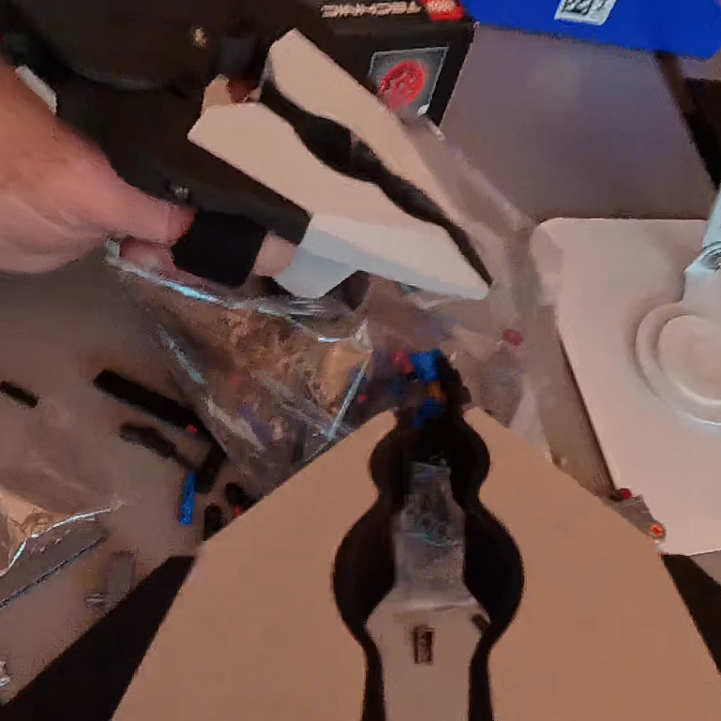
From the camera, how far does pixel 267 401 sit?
0.903 feet

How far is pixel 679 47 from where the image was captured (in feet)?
2.044

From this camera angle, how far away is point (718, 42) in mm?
620

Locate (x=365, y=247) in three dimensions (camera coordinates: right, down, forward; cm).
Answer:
(0.3, -3.2, 24.3)

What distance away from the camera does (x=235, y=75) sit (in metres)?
0.269

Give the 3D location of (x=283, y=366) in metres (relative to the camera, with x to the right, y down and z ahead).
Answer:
(-0.026, 0.005, 0.275)

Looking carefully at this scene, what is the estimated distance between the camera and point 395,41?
17.53 inches

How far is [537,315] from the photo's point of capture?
444 mm

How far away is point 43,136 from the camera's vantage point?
0.831 feet

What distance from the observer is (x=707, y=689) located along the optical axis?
0.227 ft

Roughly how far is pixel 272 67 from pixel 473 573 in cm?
19.8

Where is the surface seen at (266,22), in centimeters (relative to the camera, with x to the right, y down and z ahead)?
(-2.8, -10.3, 26.4)

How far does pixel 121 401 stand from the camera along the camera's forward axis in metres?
0.363
